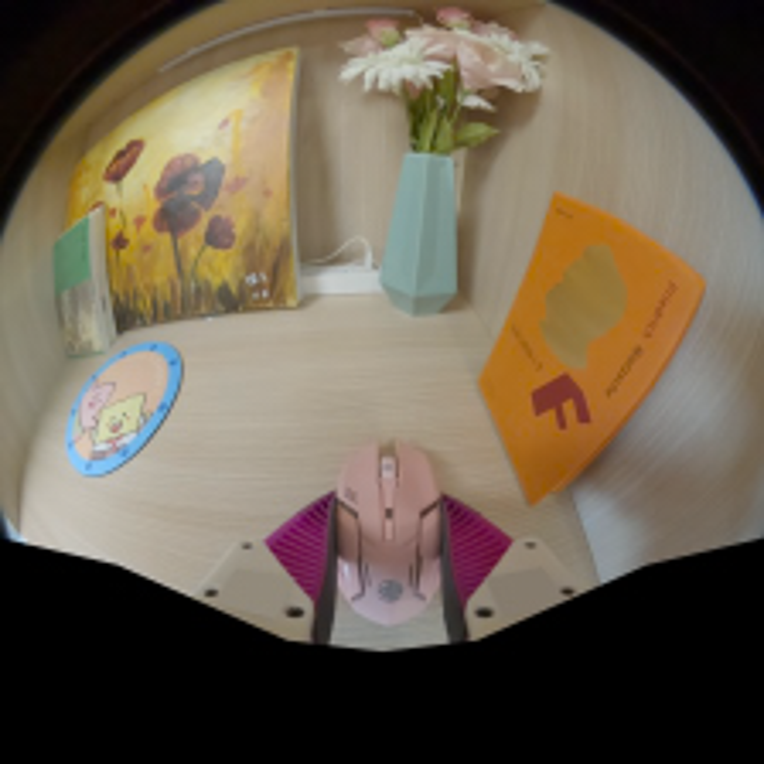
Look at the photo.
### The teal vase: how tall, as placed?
192 mm

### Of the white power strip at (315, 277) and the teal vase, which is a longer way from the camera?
the white power strip

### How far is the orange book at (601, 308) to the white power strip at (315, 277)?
352 mm

